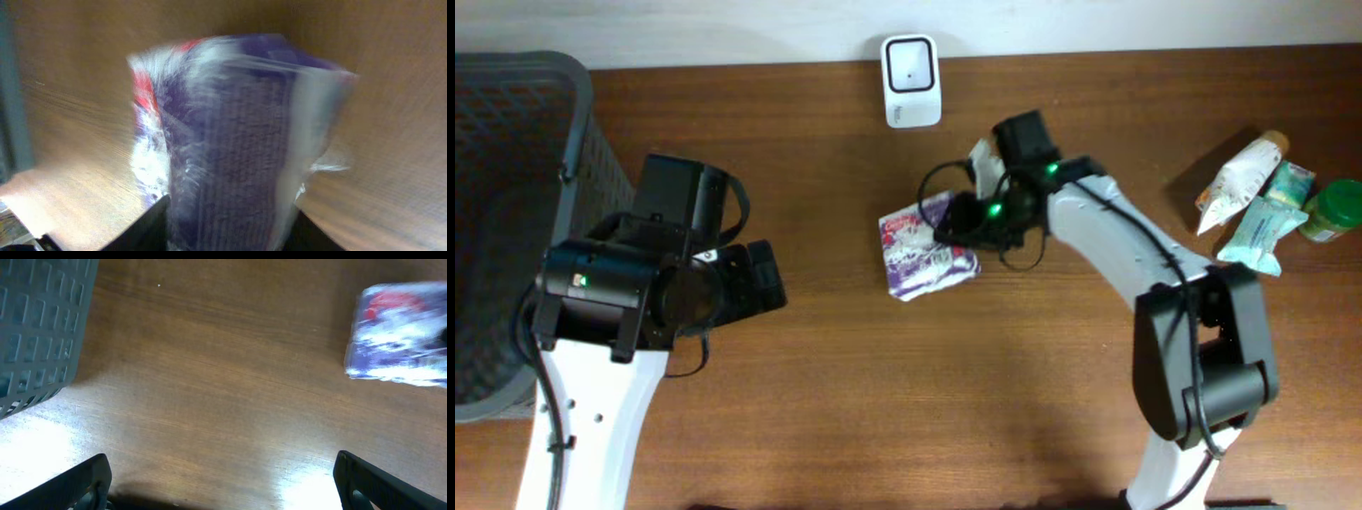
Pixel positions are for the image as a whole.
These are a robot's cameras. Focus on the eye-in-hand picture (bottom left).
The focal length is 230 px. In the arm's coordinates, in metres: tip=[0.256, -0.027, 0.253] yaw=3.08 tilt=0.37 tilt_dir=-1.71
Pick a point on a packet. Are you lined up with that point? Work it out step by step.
Packet: pixel (398, 336)
Spot straight below the gripper: (218, 392)
Gap right in the picture ≈ 0.231 m
Gap up in the picture ≈ 0.082 m
Picture right, in the arm's axes = (cos(yaw), sin(yaw)) = (cos(3.08), sin(3.08)) = (-0.998, 0.062)
Picture up, in the arm's axes = (-sin(yaw), cos(yaw)) = (-0.062, -0.998)
Move = gap right × picture right + gap up × picture up = 0.231 × (-0.998, 0.062) + 0.082 × (-0.062, -0.998) = (-0.236, -0.068) m
New position = tip + move = (0.256, -0.027) + (-0.236, -0.068) = (0.020, -0.095) m
Length of the move = √((-0.236)² + (-0.068)²) = 0.246 m
Lined up (within 0.02 m)? 0.246 ≥ 0.02, so no
